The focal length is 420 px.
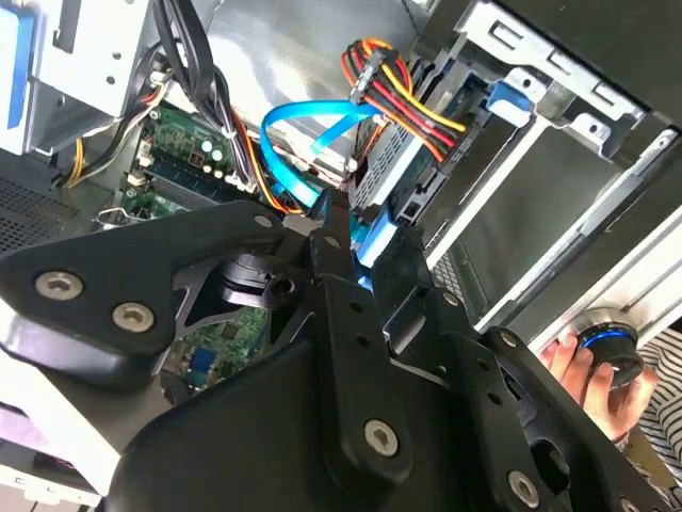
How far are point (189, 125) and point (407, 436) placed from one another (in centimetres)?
30.5

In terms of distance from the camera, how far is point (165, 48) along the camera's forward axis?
20.9 cm

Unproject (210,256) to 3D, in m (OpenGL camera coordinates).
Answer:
(-0.027, -0.001, -0.090)

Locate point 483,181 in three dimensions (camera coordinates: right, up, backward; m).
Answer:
(0.065, 0.033, -0.190)

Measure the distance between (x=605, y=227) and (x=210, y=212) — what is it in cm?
16.5

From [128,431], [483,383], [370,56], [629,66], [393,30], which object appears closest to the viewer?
[128,431]

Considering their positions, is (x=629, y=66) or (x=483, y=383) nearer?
(x=483, y=383)

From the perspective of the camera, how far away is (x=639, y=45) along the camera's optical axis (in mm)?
141

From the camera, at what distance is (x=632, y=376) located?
0.405 meters

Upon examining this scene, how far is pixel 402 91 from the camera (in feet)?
0.555

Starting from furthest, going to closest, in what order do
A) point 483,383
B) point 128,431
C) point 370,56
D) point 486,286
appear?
point 486,286, point 370,56, point 483,383, point 128,431

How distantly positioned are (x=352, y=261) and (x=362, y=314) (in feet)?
0.084

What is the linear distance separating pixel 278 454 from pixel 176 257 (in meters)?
0.043

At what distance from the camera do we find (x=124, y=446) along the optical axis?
5.8 cm

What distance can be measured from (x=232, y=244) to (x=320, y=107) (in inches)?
5.23

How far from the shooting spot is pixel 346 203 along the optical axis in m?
0.147

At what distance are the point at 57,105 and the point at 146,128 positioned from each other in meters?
0.127

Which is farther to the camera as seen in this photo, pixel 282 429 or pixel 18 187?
pixel 18 187

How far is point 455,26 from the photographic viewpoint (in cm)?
14.3

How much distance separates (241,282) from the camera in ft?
0.332

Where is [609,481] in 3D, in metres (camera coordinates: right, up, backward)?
(0.051, -0.043, -0.079)

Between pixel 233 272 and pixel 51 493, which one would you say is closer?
pixel 233 272

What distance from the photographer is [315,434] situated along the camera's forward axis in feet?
0.218
